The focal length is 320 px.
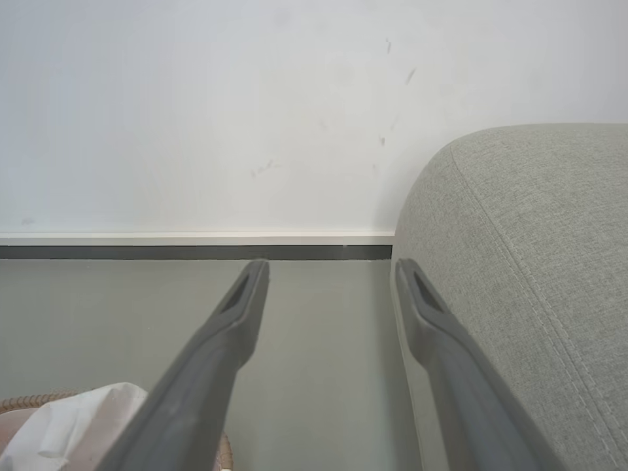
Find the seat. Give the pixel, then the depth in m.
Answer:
[611, 274], 0.154 m

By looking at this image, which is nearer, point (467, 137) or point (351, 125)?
point (467, 137)

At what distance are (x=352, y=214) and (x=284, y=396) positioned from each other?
12.24 inches

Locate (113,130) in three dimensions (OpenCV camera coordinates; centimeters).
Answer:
(-29.9, -15.7, 50.7)

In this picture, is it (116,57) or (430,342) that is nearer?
(430,342)

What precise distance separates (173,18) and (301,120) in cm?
19.1

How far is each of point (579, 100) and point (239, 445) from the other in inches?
25.63

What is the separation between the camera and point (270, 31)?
0.408 metres

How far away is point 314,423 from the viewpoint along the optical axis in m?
0.405

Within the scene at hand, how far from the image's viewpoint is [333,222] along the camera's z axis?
0.572 meters

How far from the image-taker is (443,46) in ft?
1.294

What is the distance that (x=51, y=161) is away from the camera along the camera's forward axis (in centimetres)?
54.9

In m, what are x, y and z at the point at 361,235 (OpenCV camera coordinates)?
(0.087, -0.001, 0.574)

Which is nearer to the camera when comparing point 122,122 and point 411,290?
point 411,290

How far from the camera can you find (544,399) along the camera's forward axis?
141 mm

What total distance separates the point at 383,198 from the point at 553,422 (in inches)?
16.85

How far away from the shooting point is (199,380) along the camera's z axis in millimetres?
67

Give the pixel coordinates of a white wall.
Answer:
[186, 98]

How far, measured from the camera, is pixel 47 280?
0.649 metres

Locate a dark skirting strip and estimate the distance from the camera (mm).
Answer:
(154, 252), 658 mm
